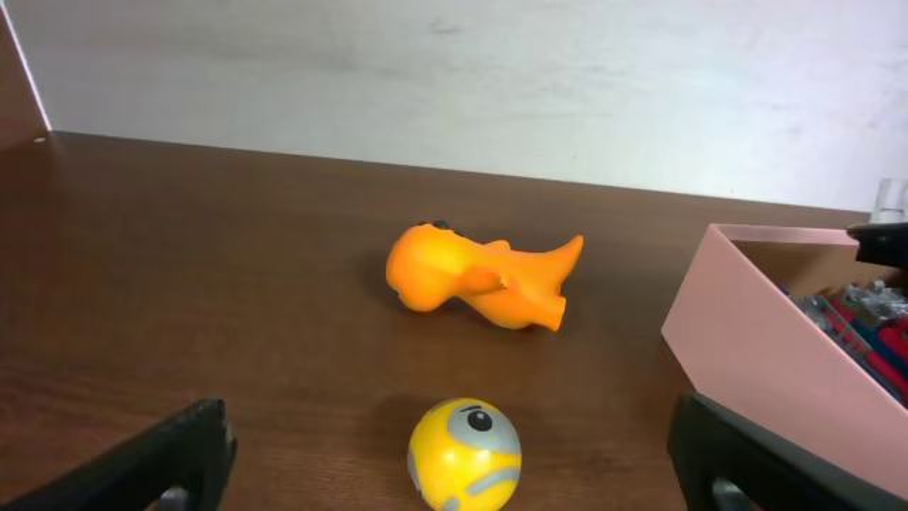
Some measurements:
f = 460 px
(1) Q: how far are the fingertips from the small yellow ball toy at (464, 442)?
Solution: 0.129 m
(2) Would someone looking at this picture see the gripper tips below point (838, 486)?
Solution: no
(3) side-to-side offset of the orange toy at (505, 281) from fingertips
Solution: 0.036 m right
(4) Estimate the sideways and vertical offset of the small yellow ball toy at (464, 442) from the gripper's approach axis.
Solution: 0.005 m right, 0.099 m down
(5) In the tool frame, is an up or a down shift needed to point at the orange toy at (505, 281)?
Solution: down
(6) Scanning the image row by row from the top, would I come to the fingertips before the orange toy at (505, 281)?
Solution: no
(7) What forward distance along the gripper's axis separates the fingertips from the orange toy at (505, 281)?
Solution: 0.213 m
